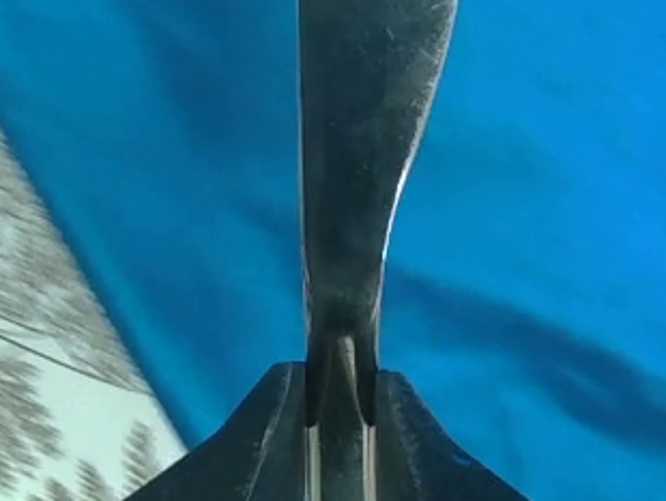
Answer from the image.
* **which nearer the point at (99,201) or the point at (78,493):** The point at (99,201)
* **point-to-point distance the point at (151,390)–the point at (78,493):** 0.042 metres
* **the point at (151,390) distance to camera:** 0.221 metres
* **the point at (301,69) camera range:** 0.122 metres
